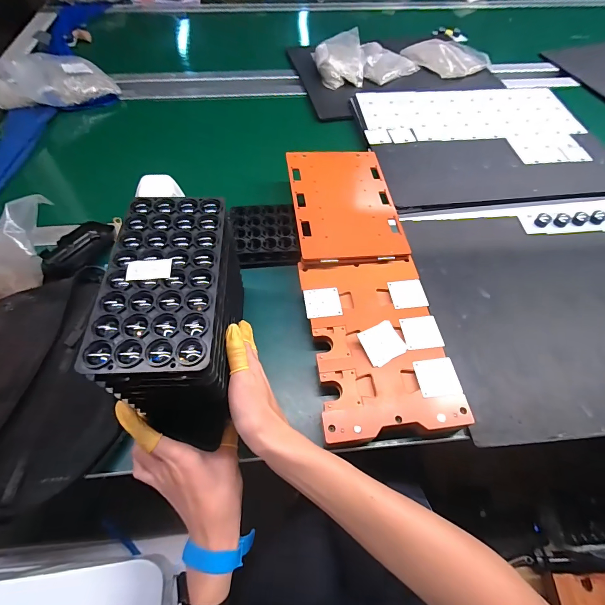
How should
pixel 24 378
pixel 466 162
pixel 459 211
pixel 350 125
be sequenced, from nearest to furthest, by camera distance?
pixel 24 378, pixel 459 211, pixel 466 162, pixel 350 125

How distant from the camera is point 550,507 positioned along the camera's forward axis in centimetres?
79.1

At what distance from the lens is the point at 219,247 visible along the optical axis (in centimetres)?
32.5

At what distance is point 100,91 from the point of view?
0.749 metres

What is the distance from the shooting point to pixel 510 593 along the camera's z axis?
10.16 inches

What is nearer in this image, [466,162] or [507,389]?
[507,389]

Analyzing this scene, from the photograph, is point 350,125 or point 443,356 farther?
point 350,125

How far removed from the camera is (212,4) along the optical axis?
3.538ft

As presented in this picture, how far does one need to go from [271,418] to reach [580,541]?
906mm

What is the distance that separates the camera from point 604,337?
45.4cm

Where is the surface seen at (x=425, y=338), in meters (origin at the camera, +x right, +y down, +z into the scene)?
(0.157, 0.046, 0.422)

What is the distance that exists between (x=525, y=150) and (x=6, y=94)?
1.104 metres

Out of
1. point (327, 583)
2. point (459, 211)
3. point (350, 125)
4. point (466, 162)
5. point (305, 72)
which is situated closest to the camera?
point (327, 583)

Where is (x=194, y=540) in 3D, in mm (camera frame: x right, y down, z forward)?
(-108, 237, 331)

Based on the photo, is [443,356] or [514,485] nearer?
[443,356]

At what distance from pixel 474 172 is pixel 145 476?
703mm

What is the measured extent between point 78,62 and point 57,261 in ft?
1.999

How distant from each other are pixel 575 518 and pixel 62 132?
4.879 feet

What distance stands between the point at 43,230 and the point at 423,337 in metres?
0.590

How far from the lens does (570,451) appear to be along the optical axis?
841mm

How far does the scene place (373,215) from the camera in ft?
1.677

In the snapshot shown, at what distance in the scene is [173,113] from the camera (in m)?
0.797

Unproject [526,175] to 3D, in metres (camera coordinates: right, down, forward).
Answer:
(0.419, -0.237, 0.620)
